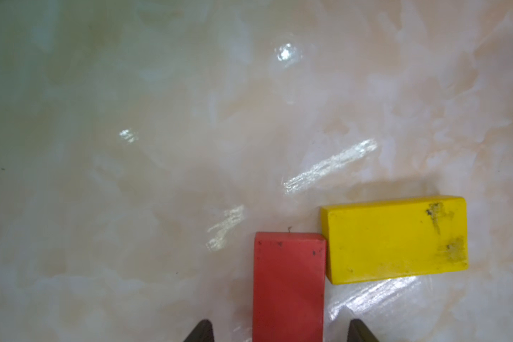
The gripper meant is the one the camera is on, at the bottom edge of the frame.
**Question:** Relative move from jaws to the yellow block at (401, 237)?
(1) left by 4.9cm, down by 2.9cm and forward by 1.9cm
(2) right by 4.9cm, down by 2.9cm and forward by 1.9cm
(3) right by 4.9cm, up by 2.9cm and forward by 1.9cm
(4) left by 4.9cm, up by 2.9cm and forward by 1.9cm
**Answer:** 3

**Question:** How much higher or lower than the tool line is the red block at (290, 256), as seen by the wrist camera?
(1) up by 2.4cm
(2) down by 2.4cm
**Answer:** 1

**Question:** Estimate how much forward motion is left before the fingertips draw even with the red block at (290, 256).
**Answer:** 1.3cm

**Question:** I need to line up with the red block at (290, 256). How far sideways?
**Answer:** Right by 0.3cm

